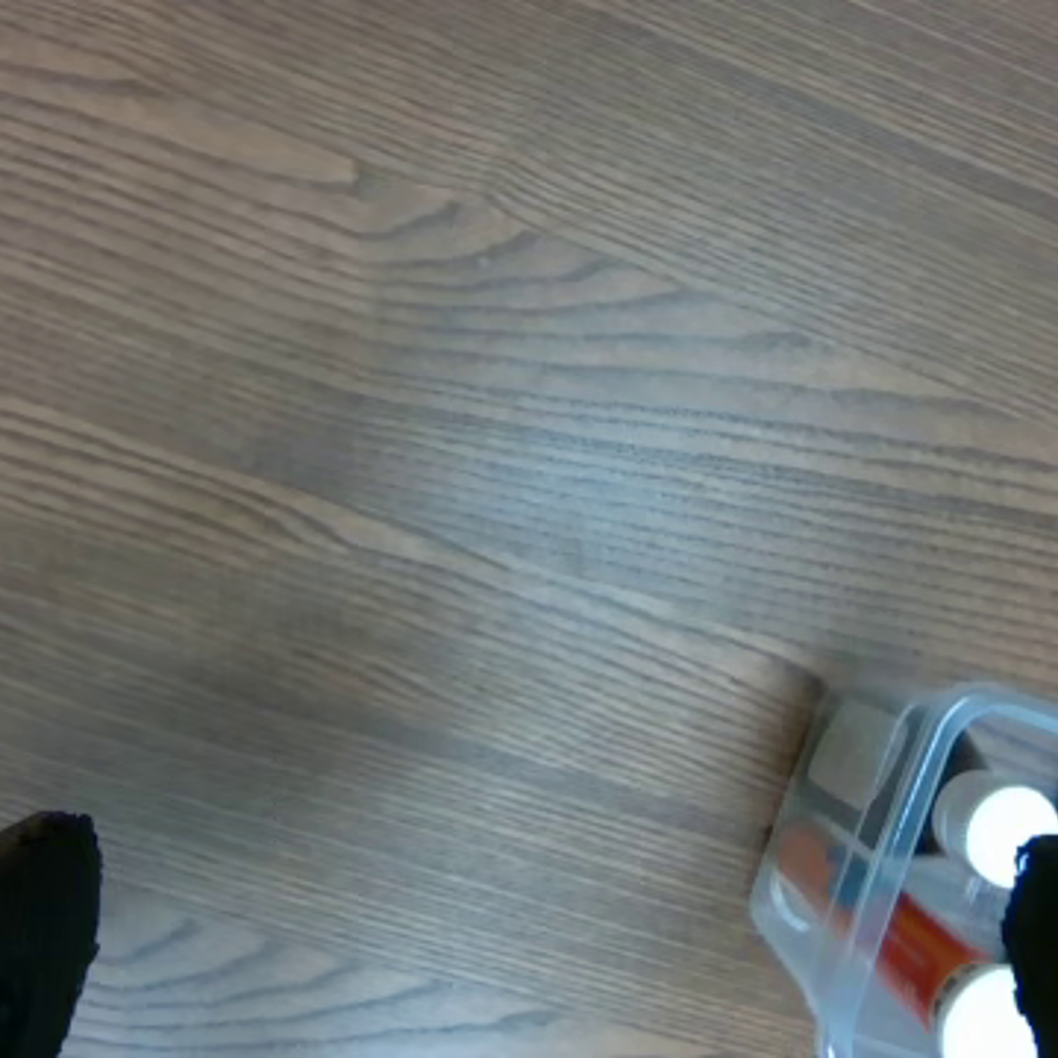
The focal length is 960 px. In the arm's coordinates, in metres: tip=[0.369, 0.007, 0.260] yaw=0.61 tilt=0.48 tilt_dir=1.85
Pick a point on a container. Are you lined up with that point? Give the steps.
Container: pixel (889, 745)
Going straight down, the gripper lands at: (425, 617)
Error right in the image: about 0.151 m
Error up in the image: about -0.036 m
Image right, in the arm's axes = (cos(yaw), sin(yaw)) = (cos(0.61), sin(0.61)) = (0.820, 0.573)
Image up, in the arm's axes = (-sin(yaw), cos(yaw)) = (-0.573, 0.820)
Move = error right * image right + error up * image up = 0.151 * (0.820, 0.573) + (-0.036) * (-0.573, 0.820) = (0.144, 0.057) m
Target = tip + move = (0.369, 0.007) + (0.144, 0.057) = (0.513, 0.064) m
Distance to move = sqrt(0.144^2 + 0.057^2) = 0.155 m
Lined up (within 0.02 m)? 0.155 >= 0.02, so no
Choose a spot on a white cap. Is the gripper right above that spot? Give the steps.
White cap: pixel (994, 812)
Going straight down, the gripper lands at: (425, 617)
Error right in the image: about 0.157 m
Error up in the image: about -0.045 m
Image right, in the arm's axes = (cos(yaw), sin(yaw)) = (cos(0.61), sin(0.61)) = (0.820, 0.573)
Image up, in the arm's axes = (-sin(yaw), cos(yaw)) = (-0.573, 0.820)
Move = error right * image right + error up * image up = 0.157 * (0.820, 0.573) + (-0.045) * (-0.573, 0.820) = (0.155, 0.053) m
Target = tip + move = (0.369, 0.007) + (0.155, 0.053) = (0.524, 0.060) m
Distance to move = sqrt(0.155^2 + 0.053^2) = 0.164 m
Lined up (within 0.02 m)? 0.164 >= 0.02, so no
